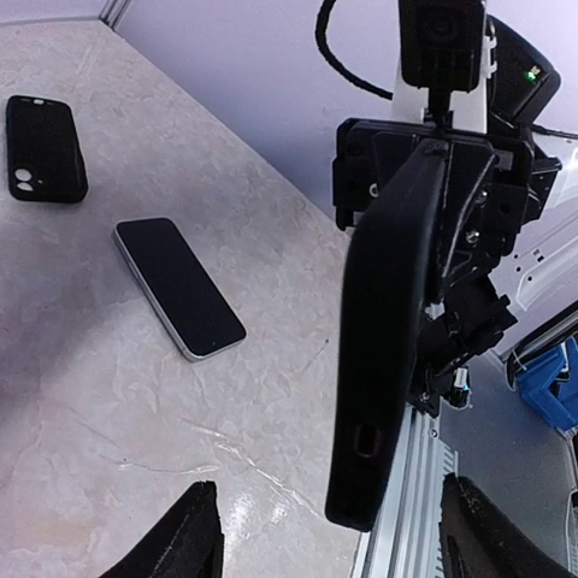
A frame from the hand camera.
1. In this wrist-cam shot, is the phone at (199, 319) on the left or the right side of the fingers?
Left for the phone at (199, 319).
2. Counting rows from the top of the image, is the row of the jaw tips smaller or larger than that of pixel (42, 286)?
The row number is larger for the jaw tips.
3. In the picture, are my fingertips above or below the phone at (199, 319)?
The fingertips appear below the phone at (199, 319) in the picture.
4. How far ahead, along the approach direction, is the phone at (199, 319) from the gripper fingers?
Roughly 24.1 cm ahead of the tips.
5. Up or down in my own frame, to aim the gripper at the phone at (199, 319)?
Move down.
